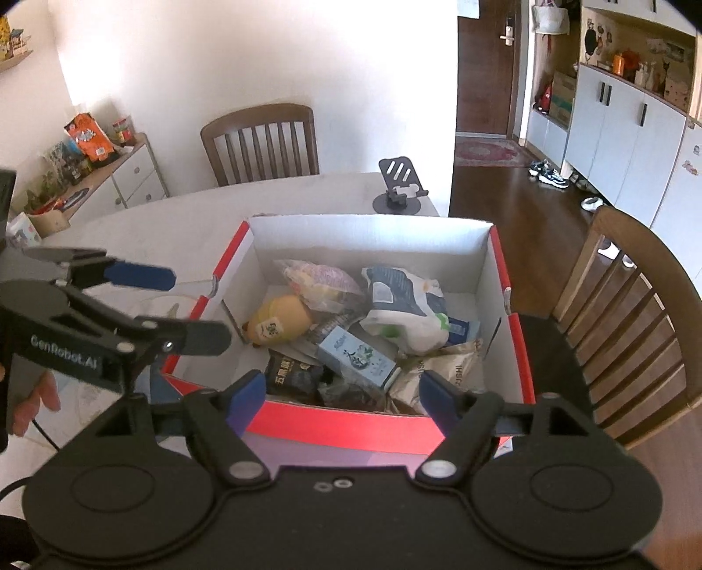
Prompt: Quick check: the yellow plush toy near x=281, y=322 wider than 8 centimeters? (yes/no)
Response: No.

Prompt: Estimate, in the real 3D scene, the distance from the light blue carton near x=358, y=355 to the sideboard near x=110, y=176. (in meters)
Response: ~1.145 meters.

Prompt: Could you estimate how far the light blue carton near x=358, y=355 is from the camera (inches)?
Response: ~11.9 inches.

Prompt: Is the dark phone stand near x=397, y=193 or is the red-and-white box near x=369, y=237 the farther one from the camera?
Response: The dark phone stand.

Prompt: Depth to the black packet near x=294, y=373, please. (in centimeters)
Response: ~30.3 centimeters.

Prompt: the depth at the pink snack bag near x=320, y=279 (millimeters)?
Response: ~332 millimeters.

